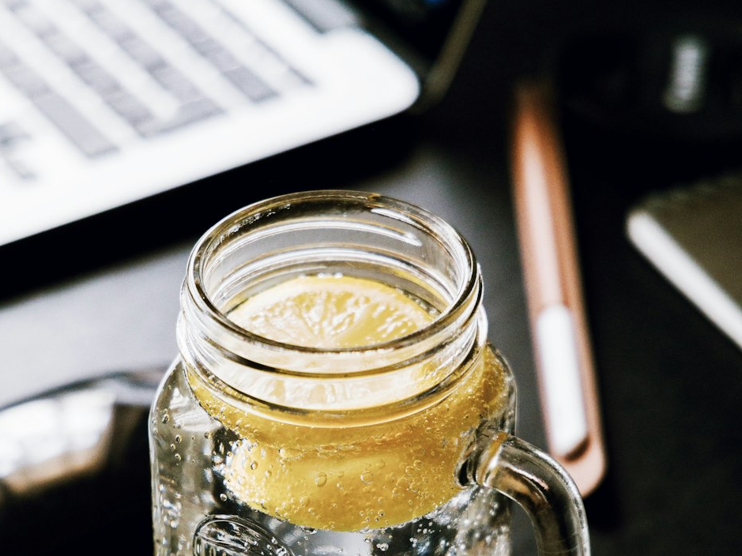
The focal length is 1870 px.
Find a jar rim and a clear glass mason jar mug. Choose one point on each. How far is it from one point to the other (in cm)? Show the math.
Jar rim: pixel (329, 248), depth: about 44.5 cm
Clear glass mason jar mug: pixel (349, 488), depth: about 40.3 cm
Gap in the image plane: about 5.8 cm
Depth gap = 44.5 - 40.3 = 4.2 cm
Total distance = sqrt(gap in the image plane^2 + depth gap^2) = sqrt(5.8^2 + 4.2^2) = 7.2 cm
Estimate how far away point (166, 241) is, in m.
0.61
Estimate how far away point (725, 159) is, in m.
0.65
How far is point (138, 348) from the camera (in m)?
0.56
